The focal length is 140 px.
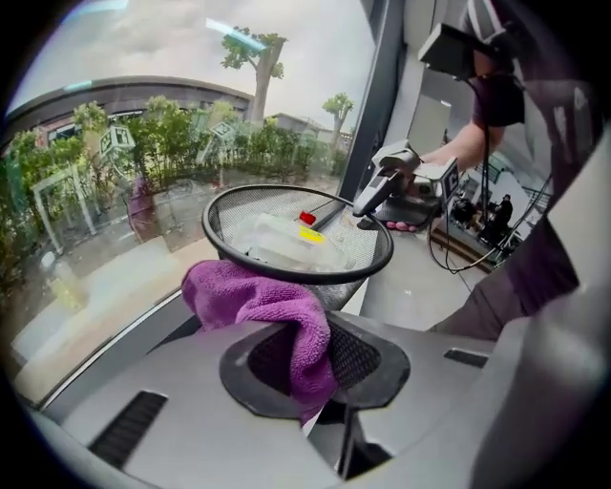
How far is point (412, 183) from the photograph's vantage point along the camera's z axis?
19.9 centimetres

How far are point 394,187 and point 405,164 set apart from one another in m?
0.042

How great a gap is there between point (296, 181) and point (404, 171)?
50.4 centimetres

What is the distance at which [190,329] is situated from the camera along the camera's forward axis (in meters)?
0.230

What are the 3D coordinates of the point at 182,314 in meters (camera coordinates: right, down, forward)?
(-0.260, 0.145, 0.223)

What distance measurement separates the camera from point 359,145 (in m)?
0.824

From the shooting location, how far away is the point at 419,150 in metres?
1.236

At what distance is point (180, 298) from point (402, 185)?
19.60 inches

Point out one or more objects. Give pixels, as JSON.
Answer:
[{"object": "cloth", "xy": [248, 295]}]

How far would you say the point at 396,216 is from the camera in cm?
22.0

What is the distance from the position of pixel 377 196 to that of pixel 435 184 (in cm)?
9.8

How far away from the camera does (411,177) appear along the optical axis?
0.194 metres

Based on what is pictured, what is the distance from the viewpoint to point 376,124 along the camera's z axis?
71.6 centimetres

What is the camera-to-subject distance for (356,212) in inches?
8.41

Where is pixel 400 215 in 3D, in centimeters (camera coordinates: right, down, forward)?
(15.5, -4.9, 21.7)
